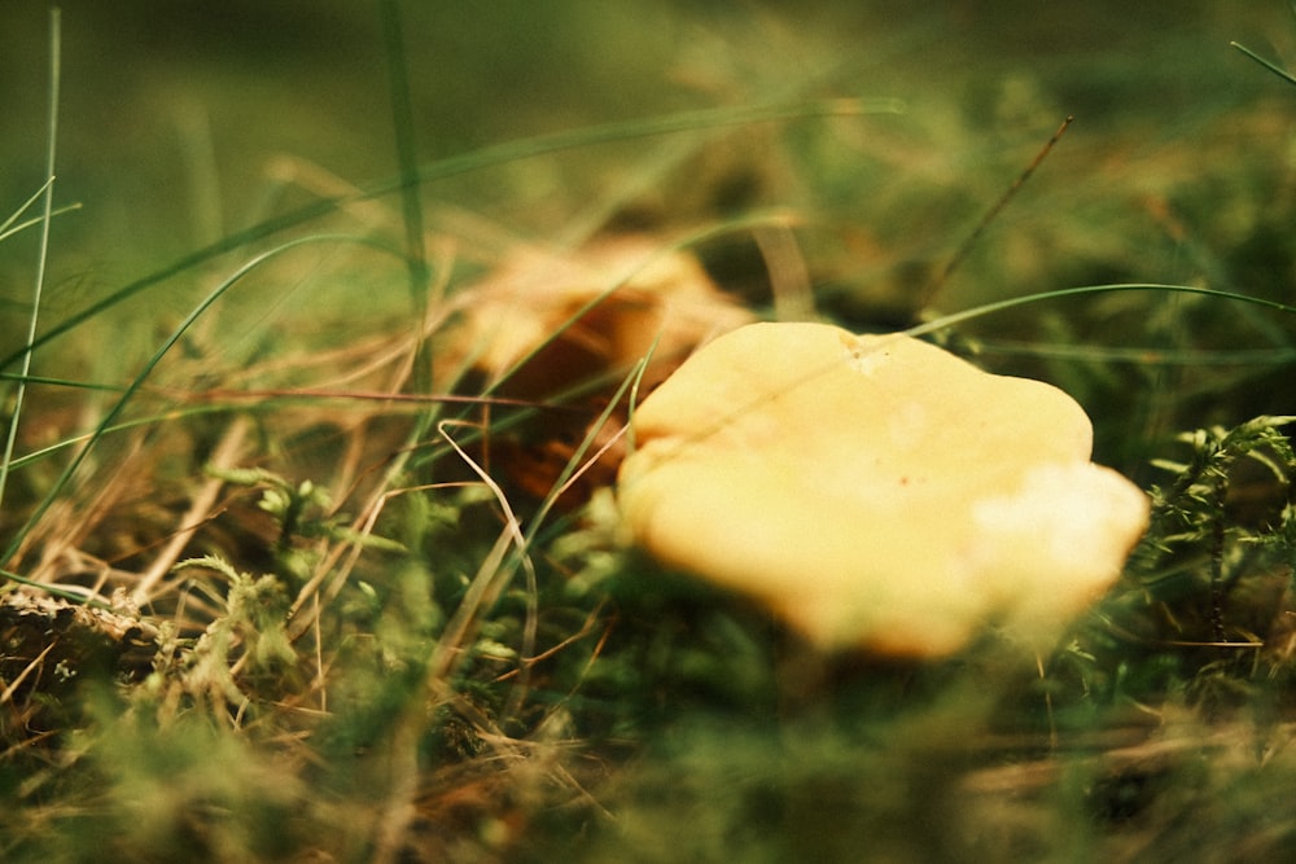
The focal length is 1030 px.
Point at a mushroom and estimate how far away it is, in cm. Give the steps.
Location: (875, 491)
Edges: (634, 441), (1132, 542)
Apparent span = sqrt((1132 - 634)^2 + (542 - 441)^2) = 508 px
Physical span ≈ 5.0 cm
Depth = focal length * physical span / apparent span = 1030 * 5.0 / 508 = 10.1 cm
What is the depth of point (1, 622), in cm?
11.5
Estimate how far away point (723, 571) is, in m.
0.092
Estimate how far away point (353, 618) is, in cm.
12.3
